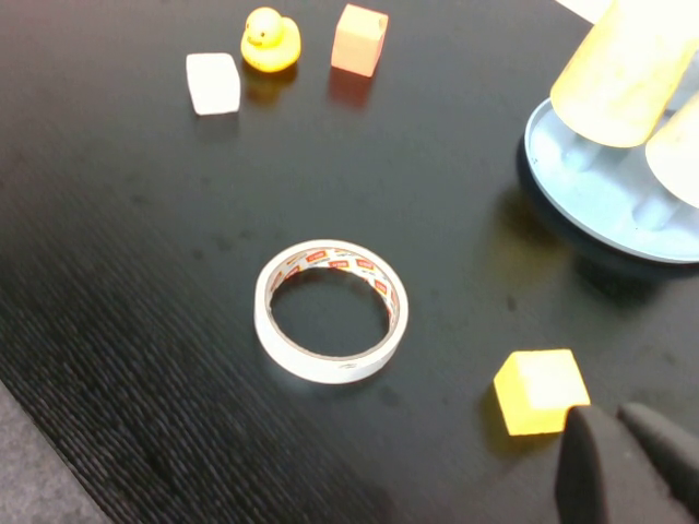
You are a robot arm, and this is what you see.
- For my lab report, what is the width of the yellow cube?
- About 47mm.
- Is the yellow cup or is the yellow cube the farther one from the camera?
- The yellow cup.
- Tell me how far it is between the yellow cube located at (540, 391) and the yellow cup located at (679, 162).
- About 177mm.
